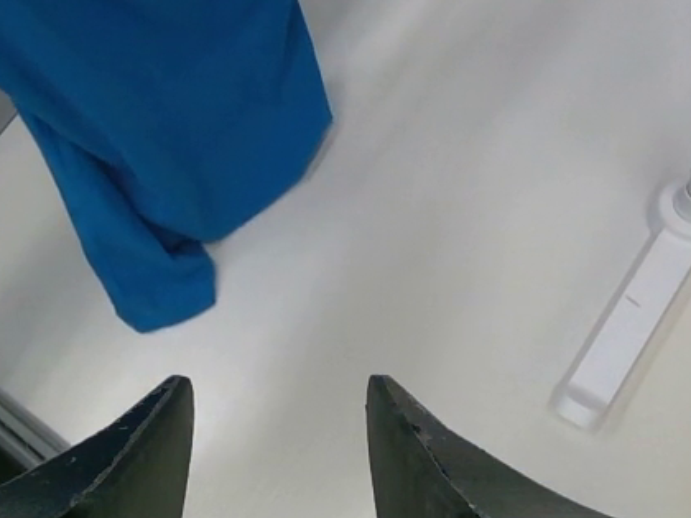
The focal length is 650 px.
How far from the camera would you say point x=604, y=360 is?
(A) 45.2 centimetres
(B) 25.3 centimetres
A
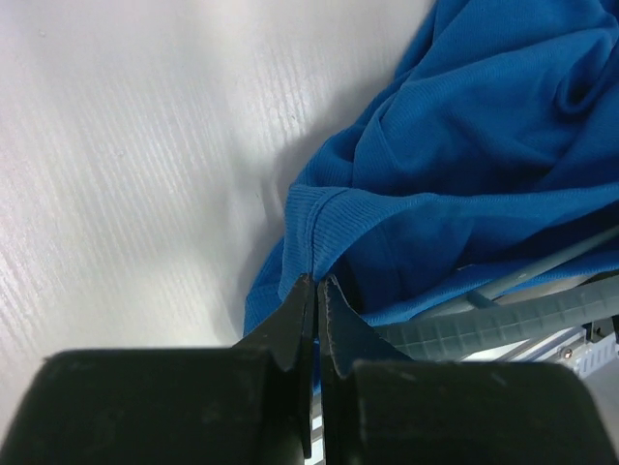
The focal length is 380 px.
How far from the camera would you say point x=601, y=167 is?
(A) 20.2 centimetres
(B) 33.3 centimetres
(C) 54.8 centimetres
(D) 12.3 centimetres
A
